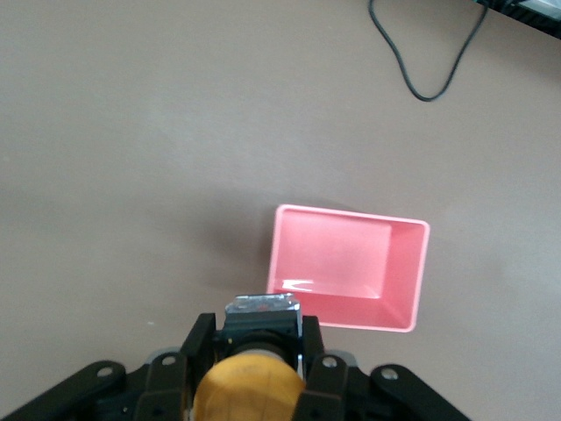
<question>Say whether the pink box is located less than 0.6 metres from the camera that shot this. Write "null" for anything that's not in the picture.</question>
<answer>yes</answer>
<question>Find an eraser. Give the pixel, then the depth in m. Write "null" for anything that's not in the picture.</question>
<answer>null</answer>
<question>I want to know how far the point at x=19, y=244 is from the camera.</question>
<answer>In camera coordinates, the point at x=19, y=244 has a depth of 0.357 metres.</answer>
